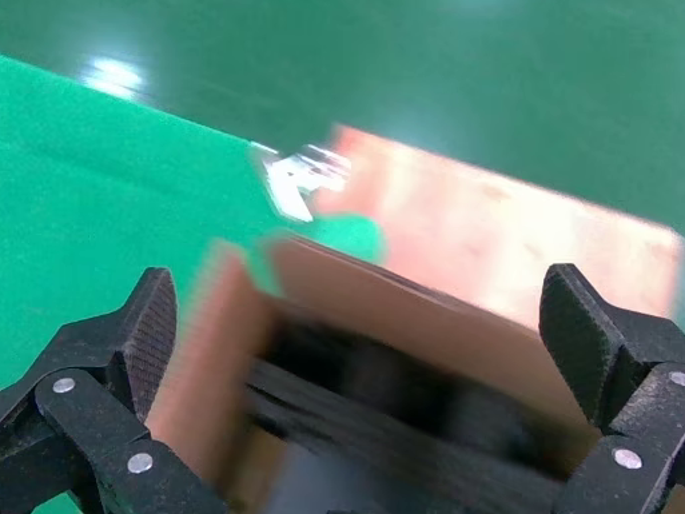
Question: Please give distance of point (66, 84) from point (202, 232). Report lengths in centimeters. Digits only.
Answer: 18.6

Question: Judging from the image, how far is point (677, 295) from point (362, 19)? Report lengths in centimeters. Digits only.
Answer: 34.7

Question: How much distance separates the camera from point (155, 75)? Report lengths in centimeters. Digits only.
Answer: 50.3

